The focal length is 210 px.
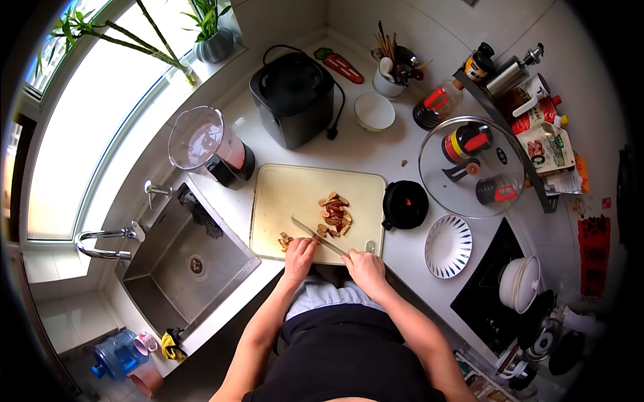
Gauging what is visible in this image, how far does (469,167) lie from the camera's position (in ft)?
1.56

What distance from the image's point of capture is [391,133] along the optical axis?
627 millimetres

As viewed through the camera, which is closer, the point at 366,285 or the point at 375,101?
the point at 366,285

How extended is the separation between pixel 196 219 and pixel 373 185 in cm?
70.4

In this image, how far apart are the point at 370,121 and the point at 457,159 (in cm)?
33.3

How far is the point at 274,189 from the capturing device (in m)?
0.60

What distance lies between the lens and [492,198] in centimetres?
53.4

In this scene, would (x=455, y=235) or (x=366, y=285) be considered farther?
(x=455, y=235)

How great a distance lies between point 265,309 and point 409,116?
2.416 feet

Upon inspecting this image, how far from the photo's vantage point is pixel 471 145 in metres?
0.49

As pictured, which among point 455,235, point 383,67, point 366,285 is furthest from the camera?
point 455,235

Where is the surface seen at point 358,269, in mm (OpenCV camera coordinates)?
(92, 163, 442)

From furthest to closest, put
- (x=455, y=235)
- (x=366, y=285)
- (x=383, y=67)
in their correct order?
1. (x=455, y=235)
2. (x=383, y=67)
3. (x=366, y=285)

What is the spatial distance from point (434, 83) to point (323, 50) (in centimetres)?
43.3

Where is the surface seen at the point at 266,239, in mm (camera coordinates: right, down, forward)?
(-148, 120, 576)

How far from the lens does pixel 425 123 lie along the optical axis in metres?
0.61

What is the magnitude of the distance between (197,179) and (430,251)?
0.80 m

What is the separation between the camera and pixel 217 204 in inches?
23.25

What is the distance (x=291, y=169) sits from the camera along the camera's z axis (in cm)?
60.2

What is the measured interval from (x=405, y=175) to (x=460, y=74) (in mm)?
360

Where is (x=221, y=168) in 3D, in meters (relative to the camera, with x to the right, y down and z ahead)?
(-0.191, -0.059, 0.375)

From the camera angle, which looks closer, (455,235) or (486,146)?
(486,146)

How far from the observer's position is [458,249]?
22.15 inches
